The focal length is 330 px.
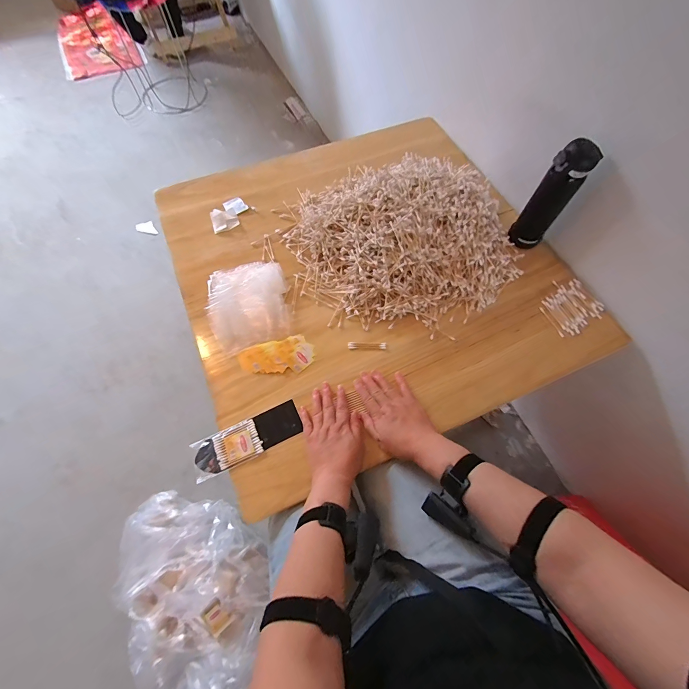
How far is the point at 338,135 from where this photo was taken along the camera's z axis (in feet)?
5.249

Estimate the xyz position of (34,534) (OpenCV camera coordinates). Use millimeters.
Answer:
(-960, 589, 1011)

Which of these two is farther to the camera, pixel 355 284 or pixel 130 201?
pixel 130 201

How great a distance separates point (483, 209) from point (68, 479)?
1439 mm

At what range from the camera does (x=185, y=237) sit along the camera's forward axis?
71.8 cm

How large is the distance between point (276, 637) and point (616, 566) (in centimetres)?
31.7

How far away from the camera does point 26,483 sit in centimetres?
103.1

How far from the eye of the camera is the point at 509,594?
1.318 ft

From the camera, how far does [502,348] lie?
634 millimetres

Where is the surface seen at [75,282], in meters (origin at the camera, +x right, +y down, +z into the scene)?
(-1.078, -0.249, 1.309)

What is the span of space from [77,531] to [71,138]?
5.918 feet

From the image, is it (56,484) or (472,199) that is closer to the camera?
(472,199)

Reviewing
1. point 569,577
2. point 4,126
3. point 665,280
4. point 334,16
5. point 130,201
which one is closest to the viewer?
point 569,577

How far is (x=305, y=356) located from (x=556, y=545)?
443mm

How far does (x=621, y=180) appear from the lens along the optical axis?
541 mm

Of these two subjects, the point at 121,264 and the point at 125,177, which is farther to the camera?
the point at 125,177

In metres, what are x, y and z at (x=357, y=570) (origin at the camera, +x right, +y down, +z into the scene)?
(0.016, 0.271, 0.391)

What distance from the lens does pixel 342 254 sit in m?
0.678

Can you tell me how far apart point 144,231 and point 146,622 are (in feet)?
4.512

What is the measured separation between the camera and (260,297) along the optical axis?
0.634m

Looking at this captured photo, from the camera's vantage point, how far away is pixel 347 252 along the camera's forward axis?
2.197 feet

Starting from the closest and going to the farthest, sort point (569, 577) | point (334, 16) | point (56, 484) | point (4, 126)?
1. point (569, 577)
2. point (56, 484)
3. point (334, 16)
4. point (4, 126)

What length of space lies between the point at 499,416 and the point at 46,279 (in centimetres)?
179.3
